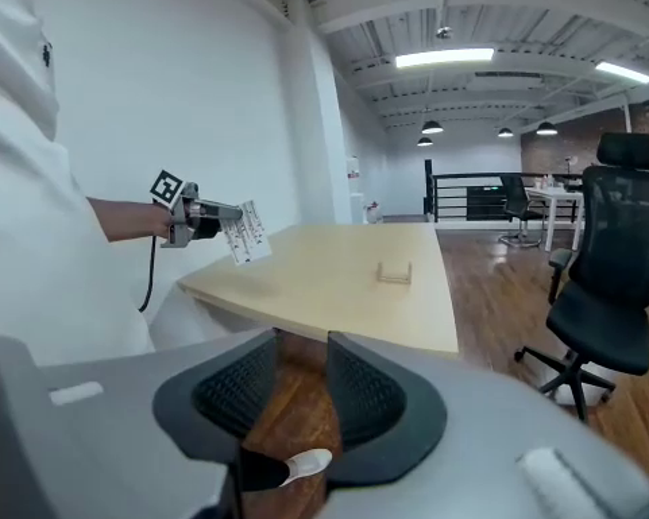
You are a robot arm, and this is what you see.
Which is further off, the surface at <270, 88> or the surface at <355, 46>?
[A] the surface at <355, 46>
[B] the surface at <270, 88>

A

In this picture, how far from the camera is the surface at <228, 279>?
[A] 29.5 inches
[B] 14.3 inches

A

If you measured straight from the surface at <228, 279> to the surface at <437, 115> with a ruler, what would you get?
[A] 111.4 inches
[B] 238.5 inches
[C] 1092.8 inches
[D] 510.5 inches

B

